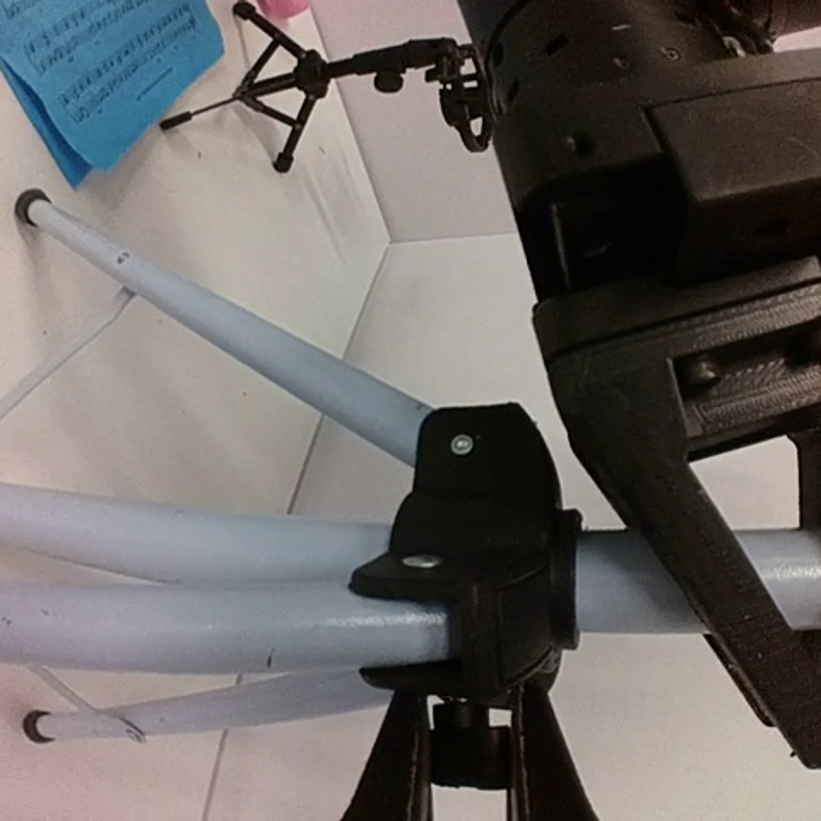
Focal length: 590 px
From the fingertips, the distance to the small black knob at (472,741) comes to 0.6 cm.
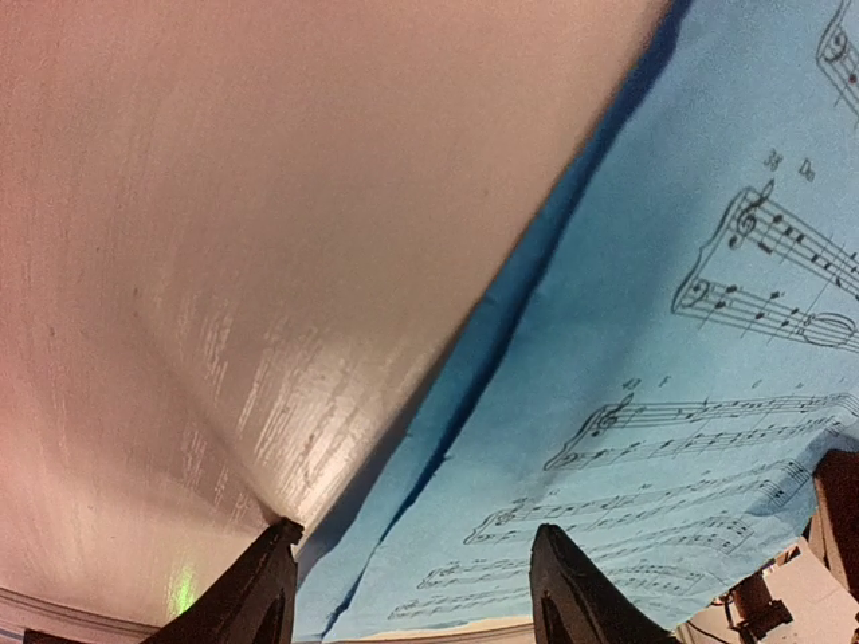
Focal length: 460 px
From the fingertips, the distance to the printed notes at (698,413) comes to 7.1 cm.
